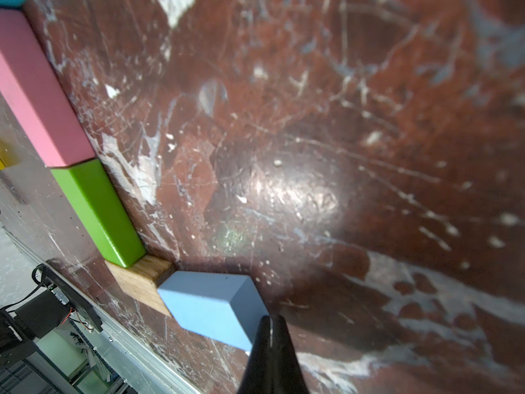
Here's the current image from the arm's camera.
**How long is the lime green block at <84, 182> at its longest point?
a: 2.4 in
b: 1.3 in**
a

